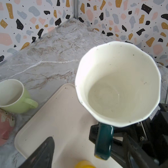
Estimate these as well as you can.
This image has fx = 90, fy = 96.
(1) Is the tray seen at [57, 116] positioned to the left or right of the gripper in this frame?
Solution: Left
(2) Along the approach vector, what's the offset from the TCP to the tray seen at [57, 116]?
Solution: 0.210 m
